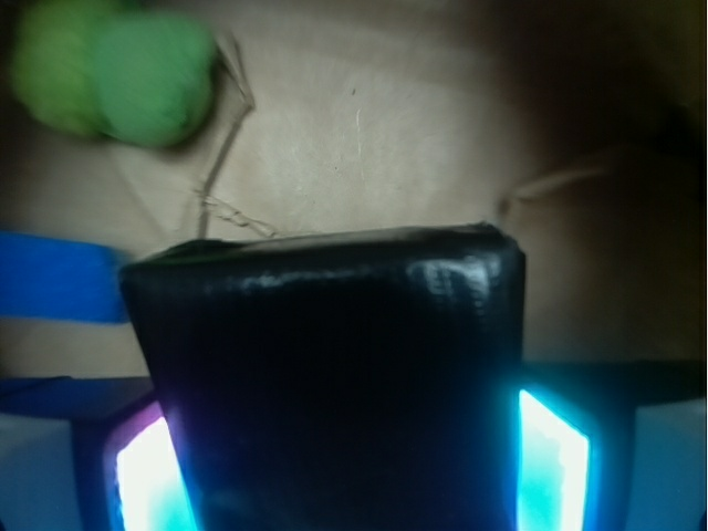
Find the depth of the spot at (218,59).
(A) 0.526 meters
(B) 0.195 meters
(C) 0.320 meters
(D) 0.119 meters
D
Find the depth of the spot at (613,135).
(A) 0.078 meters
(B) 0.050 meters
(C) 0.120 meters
C
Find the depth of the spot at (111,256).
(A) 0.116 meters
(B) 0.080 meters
A
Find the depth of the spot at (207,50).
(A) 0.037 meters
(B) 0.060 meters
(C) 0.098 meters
C
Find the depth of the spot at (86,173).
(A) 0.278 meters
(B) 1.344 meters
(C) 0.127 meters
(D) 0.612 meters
C
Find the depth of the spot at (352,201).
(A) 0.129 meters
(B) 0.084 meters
A
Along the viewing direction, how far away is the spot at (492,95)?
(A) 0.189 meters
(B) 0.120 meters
B
